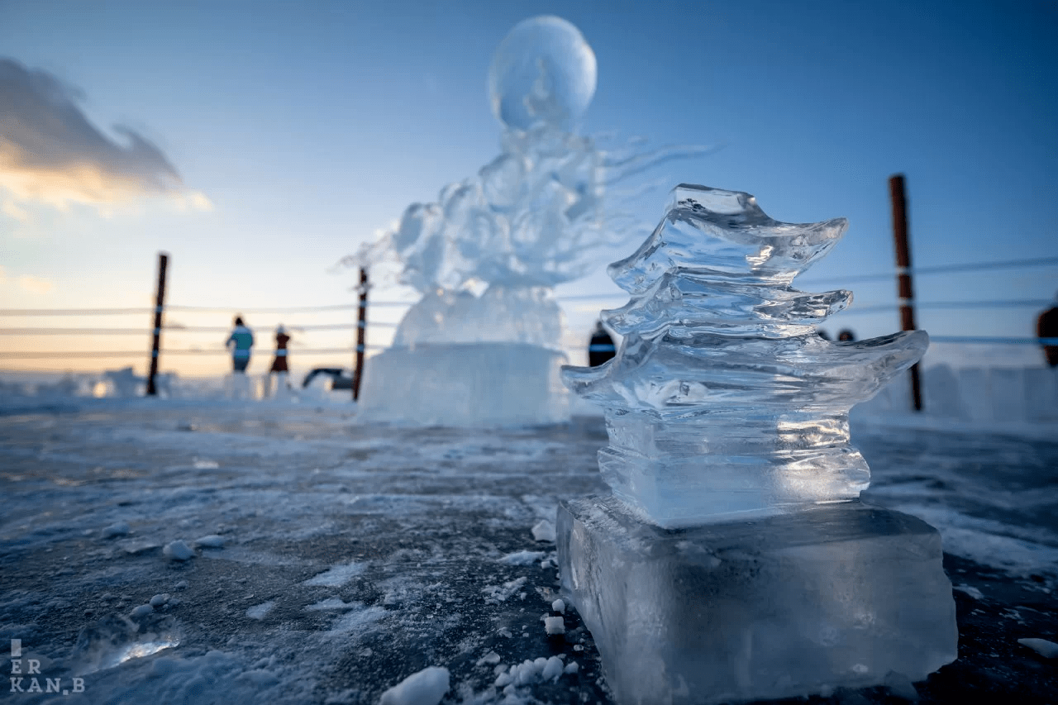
the ice sculpture pedestal @ (465, 385) depth	11.6 ft
the wooden post @ (903, 273) physical width	0.3 ft
the wooden post @ (903, 273) longest visible dimension	5.6 ft
